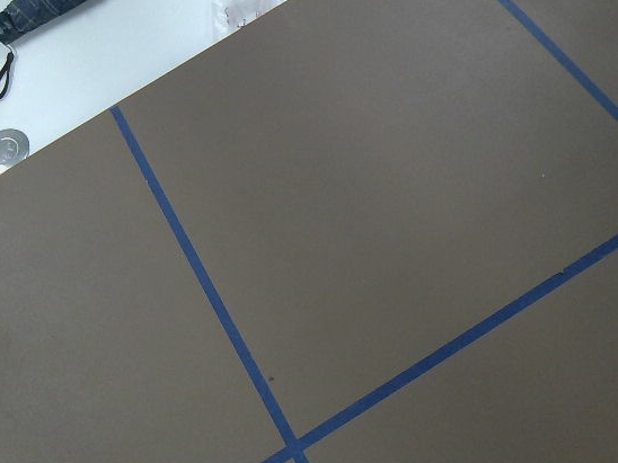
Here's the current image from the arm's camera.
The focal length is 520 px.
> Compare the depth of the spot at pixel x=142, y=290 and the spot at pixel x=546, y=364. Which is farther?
spot at pixel x=142, y=290
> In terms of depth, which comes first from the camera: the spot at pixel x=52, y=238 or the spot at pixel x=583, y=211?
spot at pixel x=583, y=211
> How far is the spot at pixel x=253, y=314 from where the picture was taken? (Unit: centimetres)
47.6
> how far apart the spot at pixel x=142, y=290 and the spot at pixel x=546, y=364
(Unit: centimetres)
36.6
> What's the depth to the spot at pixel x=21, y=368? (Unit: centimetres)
49.7
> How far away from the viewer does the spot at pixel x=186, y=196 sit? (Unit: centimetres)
52.7
